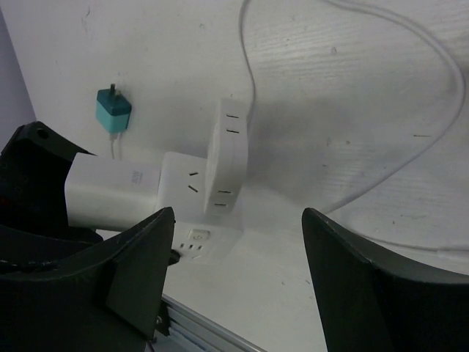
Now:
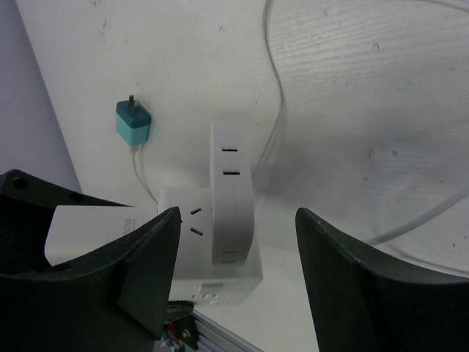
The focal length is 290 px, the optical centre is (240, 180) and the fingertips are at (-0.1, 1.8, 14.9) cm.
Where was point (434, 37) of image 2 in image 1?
[380, 45]
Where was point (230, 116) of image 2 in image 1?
[207, 107]
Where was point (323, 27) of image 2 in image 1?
[291, 30]
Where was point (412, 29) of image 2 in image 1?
[363, 37]
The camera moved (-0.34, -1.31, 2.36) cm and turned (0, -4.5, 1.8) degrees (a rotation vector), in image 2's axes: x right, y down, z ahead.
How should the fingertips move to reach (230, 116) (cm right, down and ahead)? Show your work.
In image 1: (207, 107)
Lens distortion: small
Without the rotation = (207, 107) rotated by (0, 4.5, -1.8) degrees = (228, 108)
Shift in y = 108 - 116 = -8 px, too small to triangulate
Depth by eye ~ 27.0 cm
Right of the camera = (x - centre x) * depth / focal length = (230 - 240) * 27.0 / 290 = -0.9 cm
Down from the camera = (y - centre y) * depth / focal length = (116 - 180) * 27.0 / 290 = -6.0 cm
Offset = (right, down, depth) - fingertips = (-0.9, -6.0, 27.0) - (-0.1, 1.8, 14.9) = (-0.8, -7.8, 12.1) cm
Between the fingers? no
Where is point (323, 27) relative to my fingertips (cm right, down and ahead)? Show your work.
In image 1: (291, 30)
Lens distortion: small, but there's too little parallax to triangulate reliably
Depth by eye ~ 18.8 cm
Right of the camera ~ 5.5 cm
Down from the camera ~ -10.1 cm
Offset = (right, down, depth) - fingertips = (5.5, -10.1, 18.8) - (-0.1, 1.8, 14.9) = (5.6, -11.9, 3.9) cm
Between the fingers? no
